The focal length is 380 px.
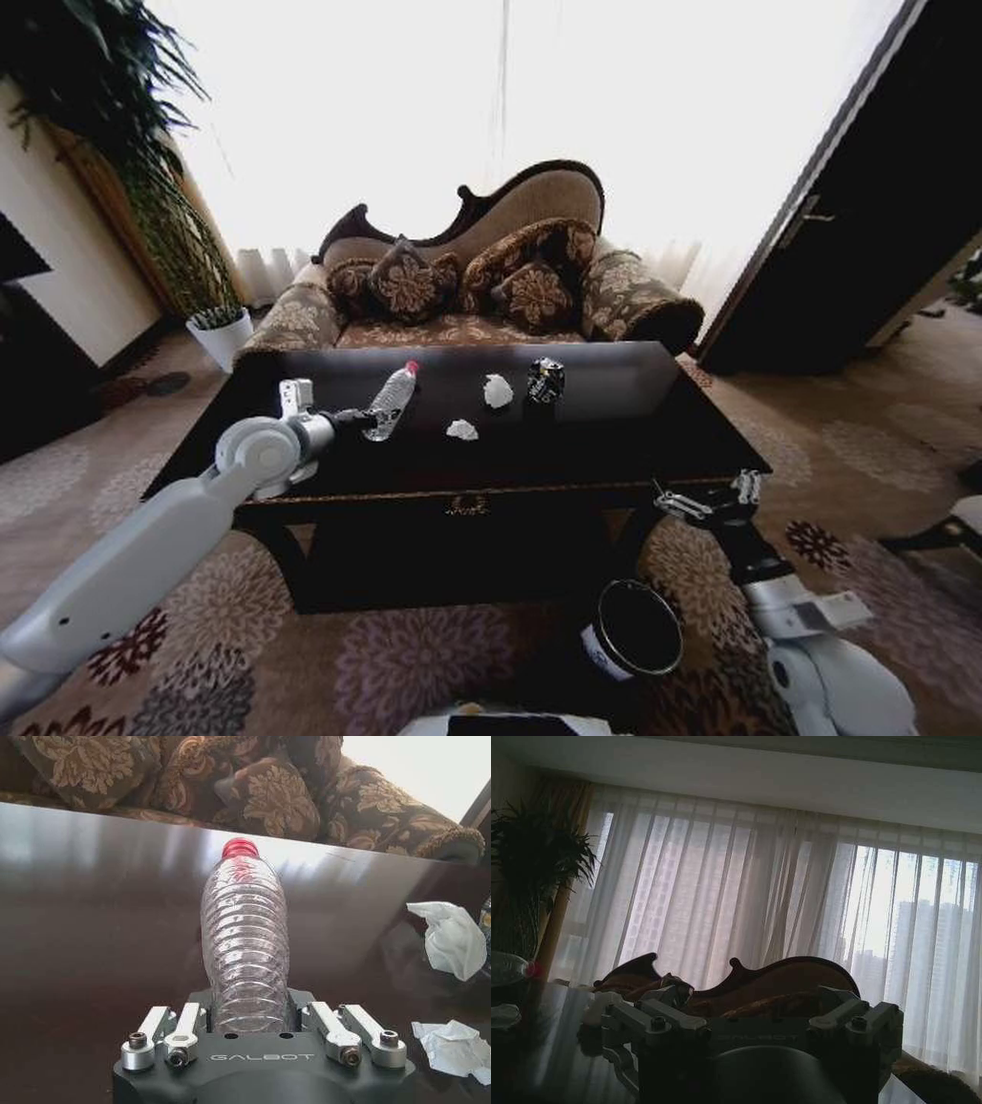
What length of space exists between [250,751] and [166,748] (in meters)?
0.313

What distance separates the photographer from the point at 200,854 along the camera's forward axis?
0.419 meters

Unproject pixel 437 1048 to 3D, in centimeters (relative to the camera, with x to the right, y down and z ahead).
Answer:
(13.7, 9.3, 27.6)

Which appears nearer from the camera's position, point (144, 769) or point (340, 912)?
point (340, 912)

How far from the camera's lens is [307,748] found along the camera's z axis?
4.706ft

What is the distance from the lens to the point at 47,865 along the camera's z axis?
321mm

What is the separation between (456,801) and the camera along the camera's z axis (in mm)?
2061

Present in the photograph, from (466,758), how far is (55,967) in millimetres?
2365

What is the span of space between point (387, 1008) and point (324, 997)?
5.6 cm

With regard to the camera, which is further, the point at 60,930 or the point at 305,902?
the point at 305,902

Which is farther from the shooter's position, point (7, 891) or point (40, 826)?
point (40, 826)

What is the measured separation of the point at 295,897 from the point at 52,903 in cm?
23.7

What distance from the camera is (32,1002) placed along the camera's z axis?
219mm

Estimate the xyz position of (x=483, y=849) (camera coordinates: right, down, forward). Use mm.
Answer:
(785, -234, 1266)

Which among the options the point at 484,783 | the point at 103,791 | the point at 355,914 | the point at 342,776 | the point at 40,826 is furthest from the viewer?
the point at 484,783

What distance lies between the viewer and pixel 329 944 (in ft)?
1.184

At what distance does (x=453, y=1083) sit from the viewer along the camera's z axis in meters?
0.270

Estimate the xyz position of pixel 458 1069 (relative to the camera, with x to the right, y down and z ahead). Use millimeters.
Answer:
(150, 105, 271)

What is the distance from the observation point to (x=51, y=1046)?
7.96 inches

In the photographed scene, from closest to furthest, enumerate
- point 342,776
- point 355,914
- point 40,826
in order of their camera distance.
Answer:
point 40,826 < point 355,914 < point 342,776

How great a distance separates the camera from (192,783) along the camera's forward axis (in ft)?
4.382

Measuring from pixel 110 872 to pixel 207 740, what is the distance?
115.9 centimetres
